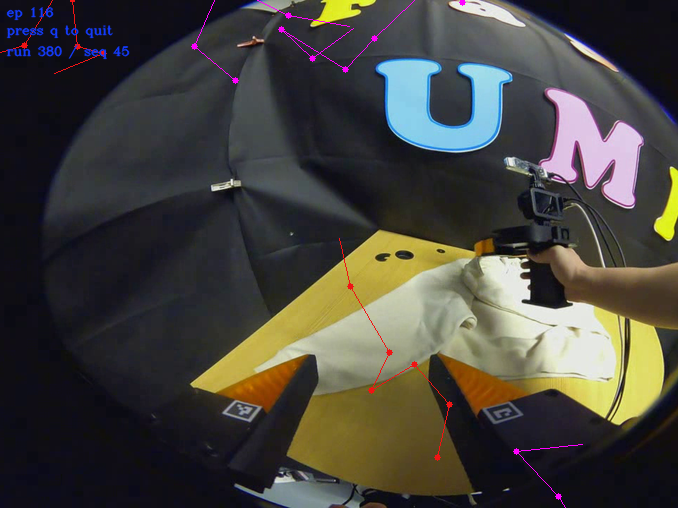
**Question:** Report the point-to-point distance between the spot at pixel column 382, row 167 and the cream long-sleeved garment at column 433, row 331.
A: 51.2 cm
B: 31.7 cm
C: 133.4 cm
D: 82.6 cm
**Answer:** A: 51.2 cm

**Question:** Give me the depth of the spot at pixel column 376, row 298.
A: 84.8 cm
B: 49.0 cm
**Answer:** B: 49.0 cm

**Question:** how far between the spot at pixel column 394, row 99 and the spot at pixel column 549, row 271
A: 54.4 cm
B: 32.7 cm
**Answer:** A: 54.4 cm

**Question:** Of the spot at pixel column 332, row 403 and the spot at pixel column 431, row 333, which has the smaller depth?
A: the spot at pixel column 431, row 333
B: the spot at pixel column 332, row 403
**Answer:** B: the spot at pixel column 332, row 403

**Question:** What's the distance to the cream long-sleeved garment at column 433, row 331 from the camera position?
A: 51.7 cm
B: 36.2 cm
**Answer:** B: 36.2 cm

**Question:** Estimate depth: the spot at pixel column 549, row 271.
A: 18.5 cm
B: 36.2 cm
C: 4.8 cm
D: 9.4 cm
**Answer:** A: 18.5 cm

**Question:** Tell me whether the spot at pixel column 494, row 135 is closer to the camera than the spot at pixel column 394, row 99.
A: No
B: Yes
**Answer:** B: Yes

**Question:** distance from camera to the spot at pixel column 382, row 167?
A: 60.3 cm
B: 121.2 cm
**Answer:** A: 60.3 cm

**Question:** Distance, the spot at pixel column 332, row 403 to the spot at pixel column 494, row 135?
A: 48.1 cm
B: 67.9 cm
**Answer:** B: 67.9 cm

